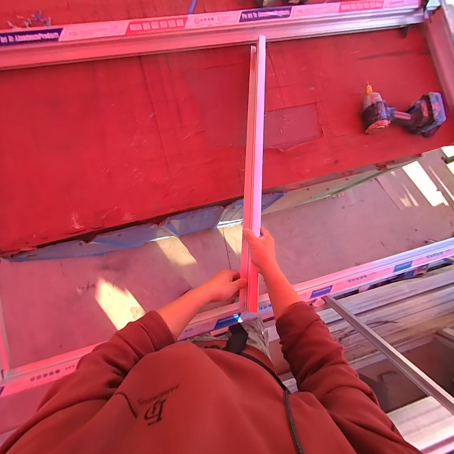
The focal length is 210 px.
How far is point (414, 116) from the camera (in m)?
0.688
